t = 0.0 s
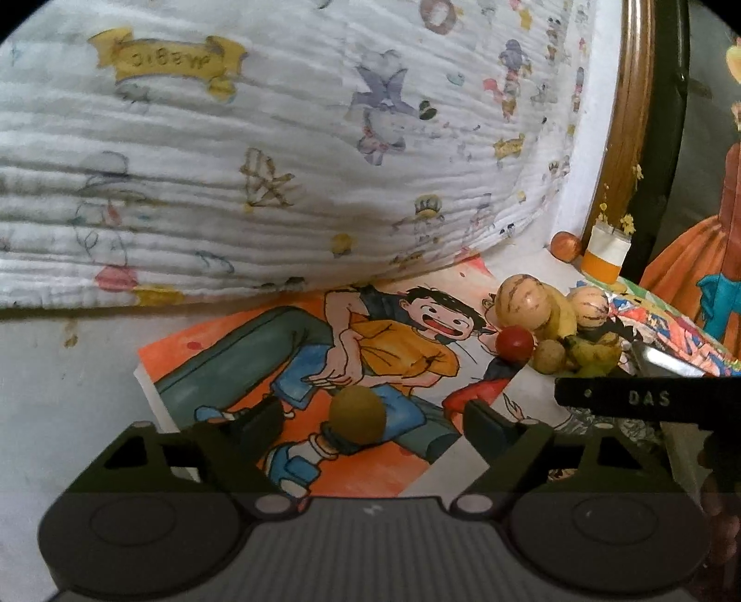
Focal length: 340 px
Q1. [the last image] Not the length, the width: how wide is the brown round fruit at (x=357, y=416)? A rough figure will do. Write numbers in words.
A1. Three centimetres.

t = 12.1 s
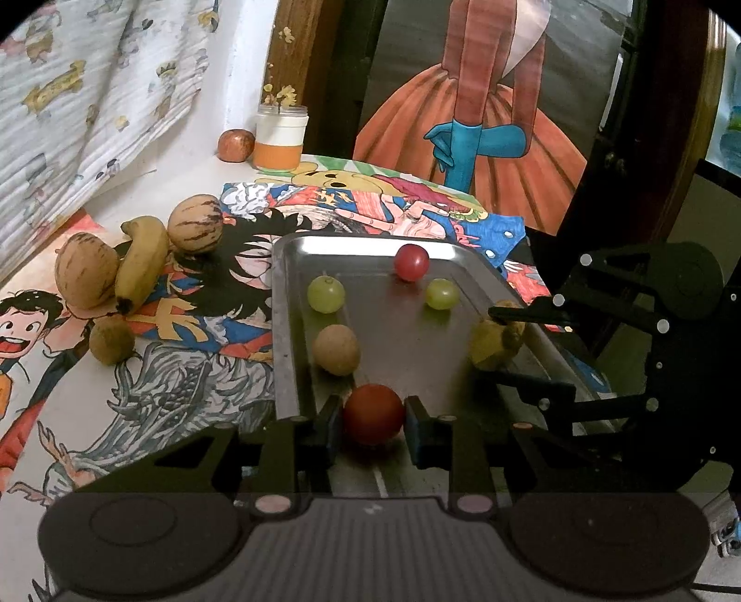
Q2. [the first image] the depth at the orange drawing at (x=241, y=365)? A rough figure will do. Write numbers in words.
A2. Eighteen centimetres.

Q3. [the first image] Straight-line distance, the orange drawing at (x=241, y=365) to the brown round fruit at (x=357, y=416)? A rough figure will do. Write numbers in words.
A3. Seven centimetres.

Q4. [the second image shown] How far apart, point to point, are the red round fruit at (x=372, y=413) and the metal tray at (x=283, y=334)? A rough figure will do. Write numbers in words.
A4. Eight centimetres.

